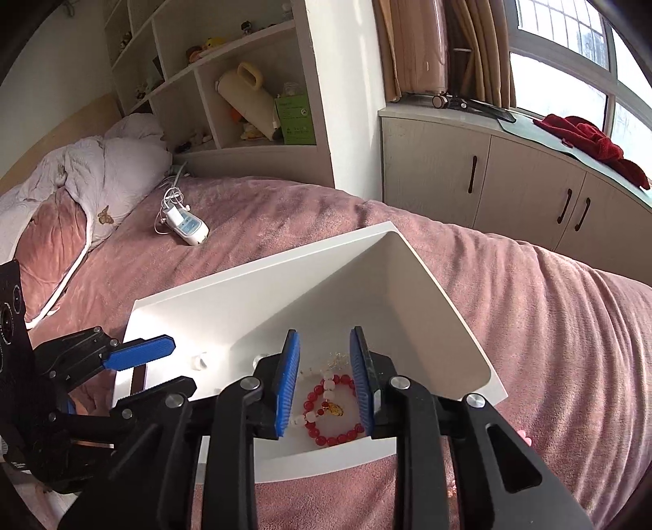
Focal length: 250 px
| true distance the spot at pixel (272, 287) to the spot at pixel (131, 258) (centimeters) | 46 |
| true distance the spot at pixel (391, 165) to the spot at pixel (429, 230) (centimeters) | 53 |
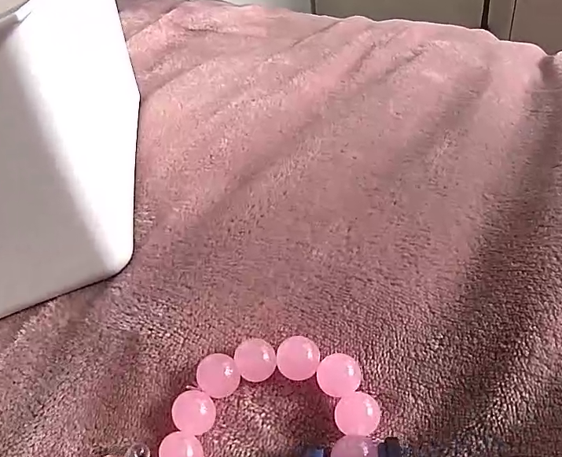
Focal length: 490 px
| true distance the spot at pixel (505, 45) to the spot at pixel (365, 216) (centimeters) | 20 |
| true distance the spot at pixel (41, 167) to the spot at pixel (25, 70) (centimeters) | 3 |
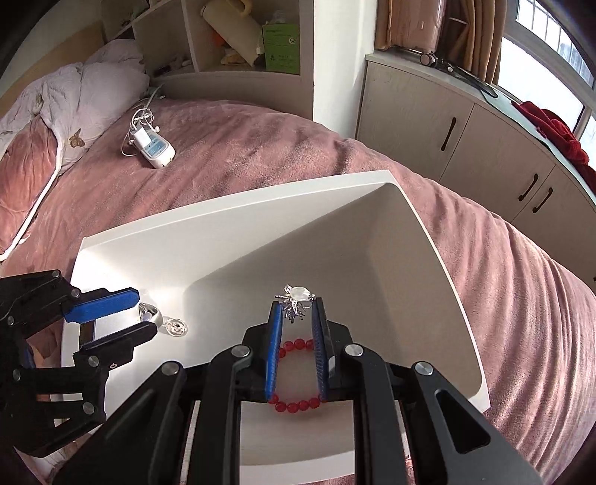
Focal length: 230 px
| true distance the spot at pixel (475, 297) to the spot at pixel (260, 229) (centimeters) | 24 |
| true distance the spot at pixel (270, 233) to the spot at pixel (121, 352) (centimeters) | 14 |
